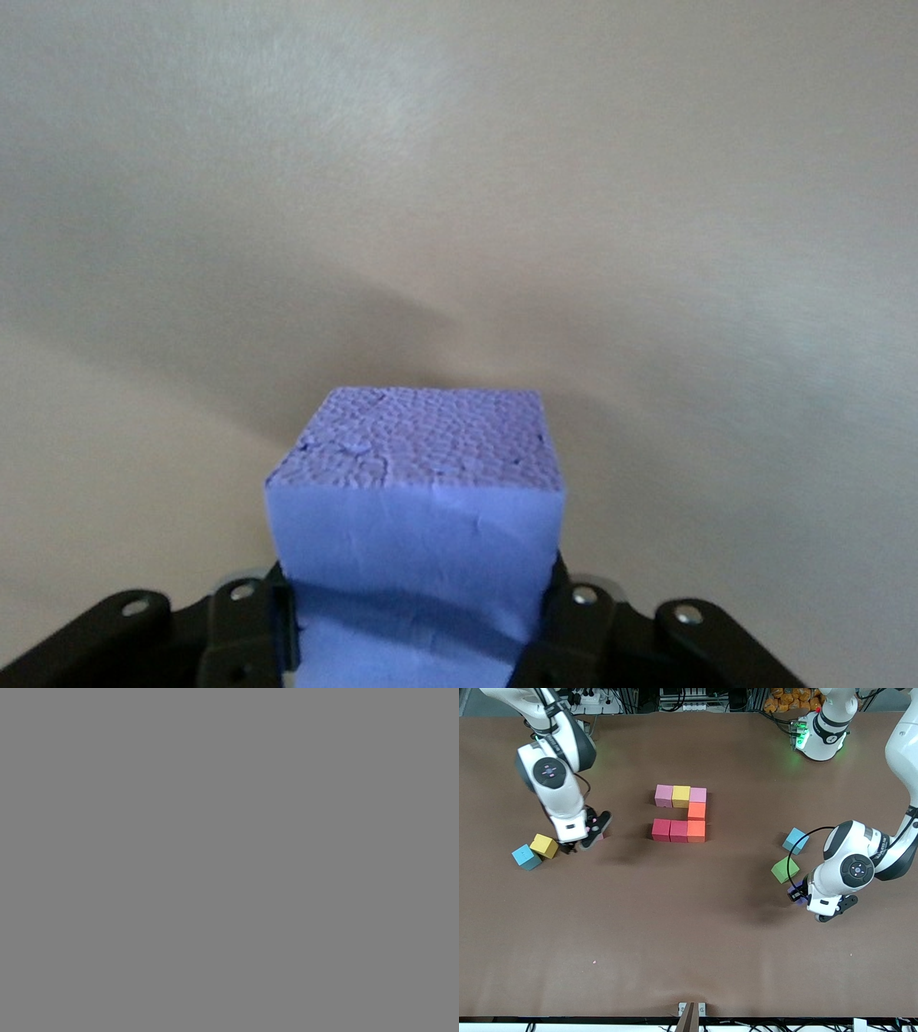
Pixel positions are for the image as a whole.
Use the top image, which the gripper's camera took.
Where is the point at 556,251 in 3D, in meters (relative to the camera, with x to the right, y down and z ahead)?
(0.035, -0.038, 0.213)

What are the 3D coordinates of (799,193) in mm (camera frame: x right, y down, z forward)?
(123, -58, 201)

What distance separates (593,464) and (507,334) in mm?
66

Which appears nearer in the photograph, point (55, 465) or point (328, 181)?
point (328, 181)

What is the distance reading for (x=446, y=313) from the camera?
0.222m

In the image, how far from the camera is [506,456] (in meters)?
0.122

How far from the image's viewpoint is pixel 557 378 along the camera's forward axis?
0.225 m

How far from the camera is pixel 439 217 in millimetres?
213

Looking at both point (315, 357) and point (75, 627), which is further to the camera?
point (315, 357)

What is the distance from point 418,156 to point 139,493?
0.643 feet

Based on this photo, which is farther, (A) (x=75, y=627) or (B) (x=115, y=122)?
(B) (x=115, y=122)

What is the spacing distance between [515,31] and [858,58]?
11.8 cm

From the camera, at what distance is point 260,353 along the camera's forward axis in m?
0.232

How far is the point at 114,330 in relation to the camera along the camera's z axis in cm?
23.4

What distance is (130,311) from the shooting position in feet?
0.759

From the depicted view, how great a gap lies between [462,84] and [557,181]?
0.160 ft

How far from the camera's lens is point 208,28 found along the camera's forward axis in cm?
20.2
